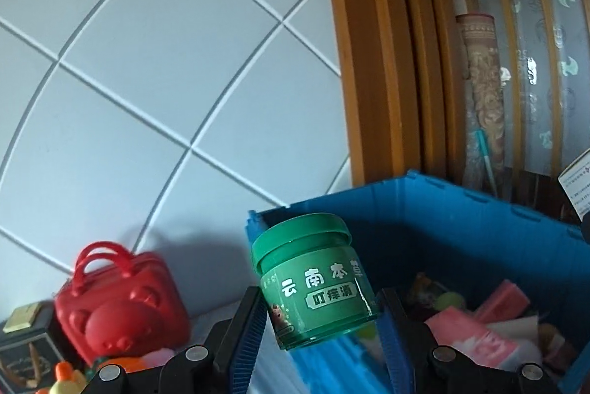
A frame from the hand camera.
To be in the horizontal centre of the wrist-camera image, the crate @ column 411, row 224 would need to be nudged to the left.
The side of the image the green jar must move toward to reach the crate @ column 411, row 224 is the right.
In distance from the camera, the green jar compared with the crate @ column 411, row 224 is closer.
